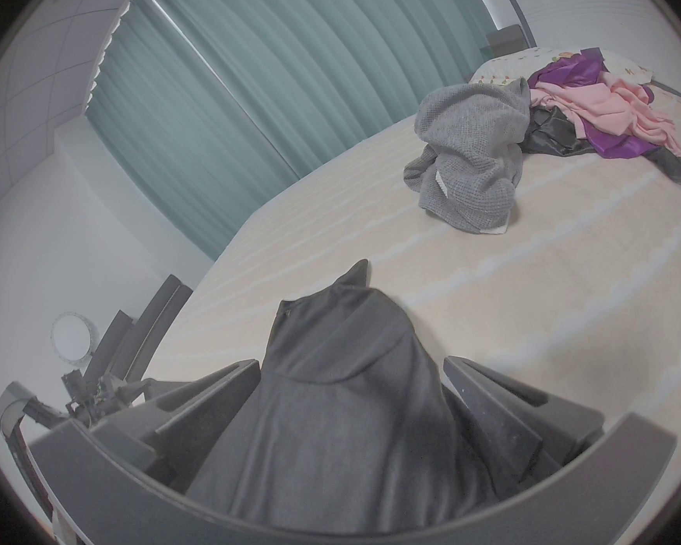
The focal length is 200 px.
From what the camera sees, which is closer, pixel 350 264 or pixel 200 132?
pixel 350 264

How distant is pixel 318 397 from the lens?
0.511 feet

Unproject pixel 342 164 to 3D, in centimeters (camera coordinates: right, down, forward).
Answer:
(0.5, -46.0, 79.1)

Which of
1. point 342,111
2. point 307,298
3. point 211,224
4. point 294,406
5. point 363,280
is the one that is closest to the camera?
point 294,406

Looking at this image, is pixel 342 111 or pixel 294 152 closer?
pixel 342 111

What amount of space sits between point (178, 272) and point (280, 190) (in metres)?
1.675

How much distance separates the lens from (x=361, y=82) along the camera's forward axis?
0.938 metres

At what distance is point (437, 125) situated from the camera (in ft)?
0.629

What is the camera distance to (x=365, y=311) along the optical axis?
17.4 cm

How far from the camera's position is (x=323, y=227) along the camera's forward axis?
408mm

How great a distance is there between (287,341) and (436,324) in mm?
154

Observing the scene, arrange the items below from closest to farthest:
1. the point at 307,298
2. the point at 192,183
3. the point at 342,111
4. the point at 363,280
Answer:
1. the point at 363,280
2. the point at 307,298
3. the point at 342,111
4. the point at 192,183

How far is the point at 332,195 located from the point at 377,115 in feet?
3.264

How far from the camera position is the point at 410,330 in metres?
0.132

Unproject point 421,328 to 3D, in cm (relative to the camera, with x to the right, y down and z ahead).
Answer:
(6.5, 4.6, 15.5)

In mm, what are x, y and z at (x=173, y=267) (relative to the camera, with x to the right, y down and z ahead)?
(-1977, -42, 1981)

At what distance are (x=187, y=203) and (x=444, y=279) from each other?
255.4cm

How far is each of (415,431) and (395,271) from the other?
0.150 meters

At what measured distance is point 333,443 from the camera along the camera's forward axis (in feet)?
0.409

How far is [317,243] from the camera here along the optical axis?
37.4 cm

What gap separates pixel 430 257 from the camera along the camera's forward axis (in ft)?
0.642

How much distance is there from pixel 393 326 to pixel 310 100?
4.901ft

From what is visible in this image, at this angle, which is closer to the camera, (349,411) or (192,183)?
(349,411)
